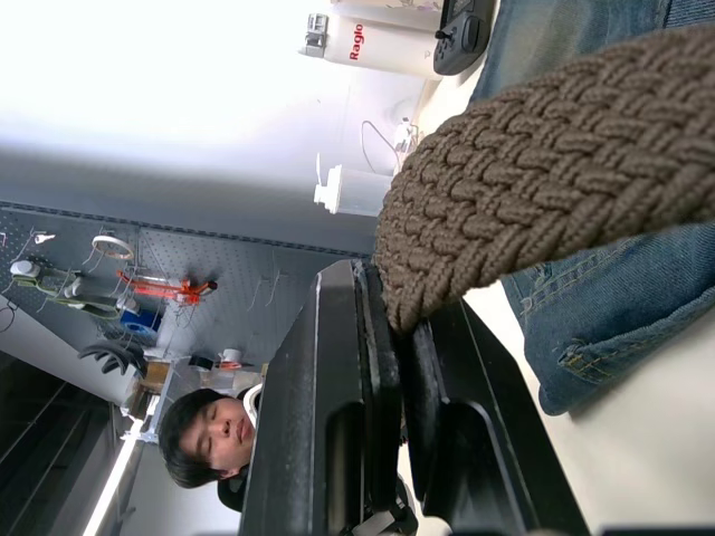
The depth of the point at [142, 237] is 1.01 m.
Between the point at [105, 124] and the point at [521, 382], the one more in the foreground is the point at [521, 382].
The point at [615, 239] sits 0.06 m from the camera.
Between the point at [461, 54] and the point at [255, 124], the one more in the foreground is the point at [461, 54].
A string stretched from the point at [615, 239] to the point at [142, 237] would measure 1.09 m.
Along the camera's viewing axis, the point at [552, 230] is 0.06 m out.
Straight-line distance, the point at [461, 54] to the point at [521, 382]: 0.50 m.
